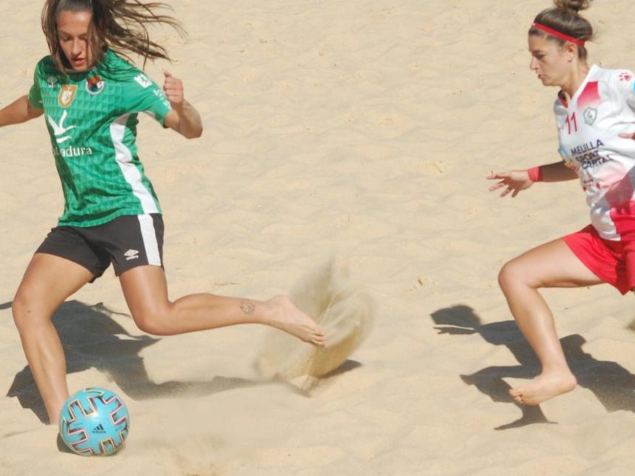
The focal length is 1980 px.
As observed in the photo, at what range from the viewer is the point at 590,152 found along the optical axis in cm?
799

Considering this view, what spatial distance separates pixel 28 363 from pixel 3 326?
1.66 m

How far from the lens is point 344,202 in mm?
13367

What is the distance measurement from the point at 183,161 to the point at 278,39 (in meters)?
4.88

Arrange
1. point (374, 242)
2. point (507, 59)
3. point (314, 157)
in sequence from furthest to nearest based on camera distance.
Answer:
1. point (507, 59)
2. point (314, 157)
3. point (374, 242)

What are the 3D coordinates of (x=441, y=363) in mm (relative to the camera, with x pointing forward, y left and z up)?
(9428, -588, -595)

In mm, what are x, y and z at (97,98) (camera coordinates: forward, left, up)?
(8314, 922, 583)

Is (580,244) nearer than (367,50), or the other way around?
(580,244)

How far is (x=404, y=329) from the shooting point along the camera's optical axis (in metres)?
10.2

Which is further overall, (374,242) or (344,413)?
(374,242)

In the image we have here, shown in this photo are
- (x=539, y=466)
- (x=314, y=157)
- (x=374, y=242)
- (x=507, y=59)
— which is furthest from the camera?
(x=507, y=59)

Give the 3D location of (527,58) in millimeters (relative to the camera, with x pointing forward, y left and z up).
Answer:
(18048, -1907, 1637)

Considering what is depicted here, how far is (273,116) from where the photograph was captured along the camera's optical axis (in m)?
16.3

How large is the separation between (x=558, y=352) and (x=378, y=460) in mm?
848

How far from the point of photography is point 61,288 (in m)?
8.54

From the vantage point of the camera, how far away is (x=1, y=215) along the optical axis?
13205 millimetres

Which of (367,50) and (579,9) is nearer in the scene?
(579,9)

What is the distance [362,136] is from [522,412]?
7.23 m

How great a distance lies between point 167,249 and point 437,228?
1.72 metres

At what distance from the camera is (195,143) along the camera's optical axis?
15.5m

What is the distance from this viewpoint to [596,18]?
63.9 feet

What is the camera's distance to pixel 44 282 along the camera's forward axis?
8462 millimetres

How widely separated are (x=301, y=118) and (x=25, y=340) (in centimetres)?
807
